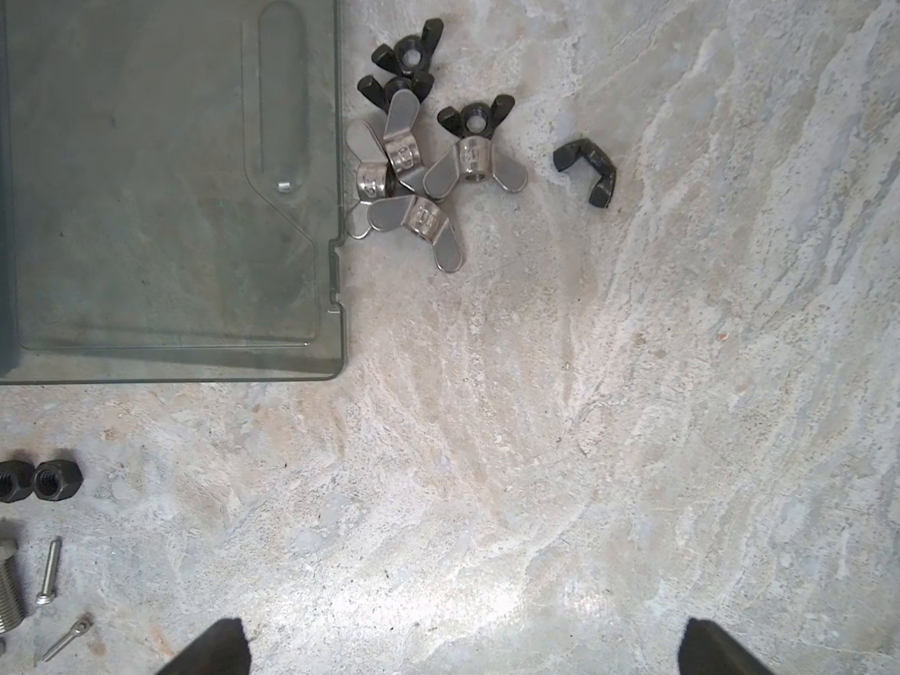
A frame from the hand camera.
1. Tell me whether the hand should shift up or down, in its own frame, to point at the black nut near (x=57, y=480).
In the tool frame, pointing straight at the black nut near (x=57, y=480) requires the gripper to move down.
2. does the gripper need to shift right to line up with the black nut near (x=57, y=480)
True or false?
false
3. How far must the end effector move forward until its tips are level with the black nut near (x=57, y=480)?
Around 160 mm forward.
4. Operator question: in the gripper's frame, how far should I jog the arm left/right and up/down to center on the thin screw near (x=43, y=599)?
Move 250 mm to the left and 140 mm down.
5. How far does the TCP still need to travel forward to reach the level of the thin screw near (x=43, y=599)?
128 mm from the fingertips.
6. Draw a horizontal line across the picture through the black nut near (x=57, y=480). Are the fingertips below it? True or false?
True.
